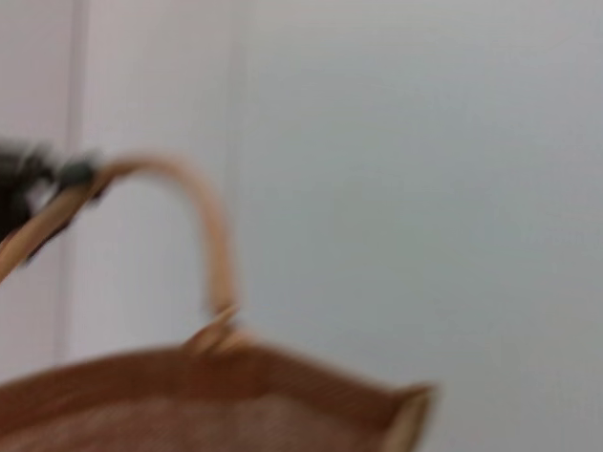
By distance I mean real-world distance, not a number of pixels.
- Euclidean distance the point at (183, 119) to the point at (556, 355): 15.4 inches
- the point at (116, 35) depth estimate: 25.0 inches
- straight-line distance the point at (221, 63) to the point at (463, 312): 12.3 inches
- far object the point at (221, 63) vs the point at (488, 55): The point at (221, 63)
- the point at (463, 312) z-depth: 16.8 inches
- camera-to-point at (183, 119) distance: 22.6 inches
